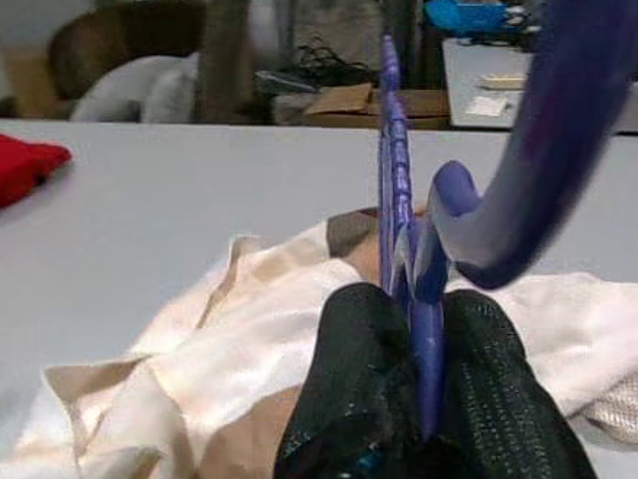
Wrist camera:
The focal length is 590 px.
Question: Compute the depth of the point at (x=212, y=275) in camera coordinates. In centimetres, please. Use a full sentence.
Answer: The camera sees the point at (x=212, y=275) at a depth of 42.5 cm.

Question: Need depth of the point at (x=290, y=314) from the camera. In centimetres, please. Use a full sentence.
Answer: From the lens, the point at (x=290, y=314) is about 35.0 cm away.

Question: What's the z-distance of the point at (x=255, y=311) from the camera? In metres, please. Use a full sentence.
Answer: From where the picture was taken, the point at (x=255, y=311) is about 0.361 m away.

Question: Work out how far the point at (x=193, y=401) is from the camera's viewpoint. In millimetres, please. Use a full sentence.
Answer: Seen from the camera, the point at (x=193, y=401) lies at a depth of 288 mm.

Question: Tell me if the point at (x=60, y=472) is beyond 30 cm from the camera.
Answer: No

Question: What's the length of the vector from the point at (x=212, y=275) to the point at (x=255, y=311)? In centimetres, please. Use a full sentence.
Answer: The 3D distance between the point at (x=212, y=275) and the point at (x=255, y=311) comes to 7.6 cm.

